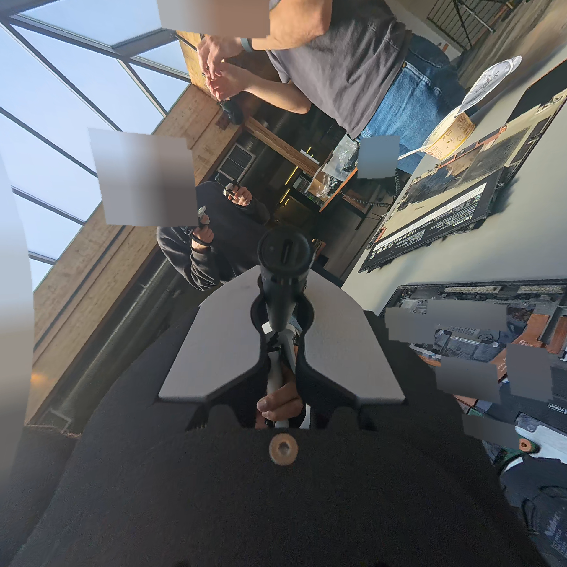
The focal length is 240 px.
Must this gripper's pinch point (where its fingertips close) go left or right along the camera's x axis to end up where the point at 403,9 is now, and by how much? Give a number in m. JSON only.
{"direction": "right", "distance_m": 2.437}

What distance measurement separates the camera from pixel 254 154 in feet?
15.660

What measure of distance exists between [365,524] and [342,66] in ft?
3.275

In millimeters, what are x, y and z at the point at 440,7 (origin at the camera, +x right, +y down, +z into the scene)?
(3004, -5291, 4561)

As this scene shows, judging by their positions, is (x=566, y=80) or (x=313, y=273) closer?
(x=313, y=273)

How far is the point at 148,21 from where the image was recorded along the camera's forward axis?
11.370 feet

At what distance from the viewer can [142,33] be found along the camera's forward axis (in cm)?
356.2

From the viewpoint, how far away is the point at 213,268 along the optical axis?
3.513 feet

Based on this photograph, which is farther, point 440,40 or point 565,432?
point 440,40

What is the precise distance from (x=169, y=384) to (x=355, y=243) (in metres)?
4.008

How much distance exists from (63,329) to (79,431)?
2271mm

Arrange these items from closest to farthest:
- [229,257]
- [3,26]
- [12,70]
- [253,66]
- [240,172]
[229,257]
[253,66]
[3,26]
[12,70]
[240,172]

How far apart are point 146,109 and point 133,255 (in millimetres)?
2582

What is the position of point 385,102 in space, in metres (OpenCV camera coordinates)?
(0.314, -0.555, 0.729)

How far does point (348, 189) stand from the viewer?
3.316 meters

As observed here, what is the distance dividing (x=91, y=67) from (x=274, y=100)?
4401mm

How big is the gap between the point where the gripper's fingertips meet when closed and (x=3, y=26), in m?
4.970

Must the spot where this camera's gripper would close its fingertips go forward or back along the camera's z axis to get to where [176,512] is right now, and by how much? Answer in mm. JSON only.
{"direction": "back", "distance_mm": 103}

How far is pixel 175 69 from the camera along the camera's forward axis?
419.9 centimetres

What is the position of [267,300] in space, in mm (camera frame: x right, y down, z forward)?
(-7, 7, 101)

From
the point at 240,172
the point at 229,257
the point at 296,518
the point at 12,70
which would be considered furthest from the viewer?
the point at 240,172

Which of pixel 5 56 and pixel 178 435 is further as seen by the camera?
pixel 5 56

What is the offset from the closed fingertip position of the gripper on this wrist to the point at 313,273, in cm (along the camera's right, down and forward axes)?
(1.5, 0.3, -2.6)

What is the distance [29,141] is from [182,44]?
263.5 centimetres

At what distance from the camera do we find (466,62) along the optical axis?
4444mm

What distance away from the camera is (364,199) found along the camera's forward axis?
4607 millimetres

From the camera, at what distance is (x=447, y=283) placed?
28.0 cm
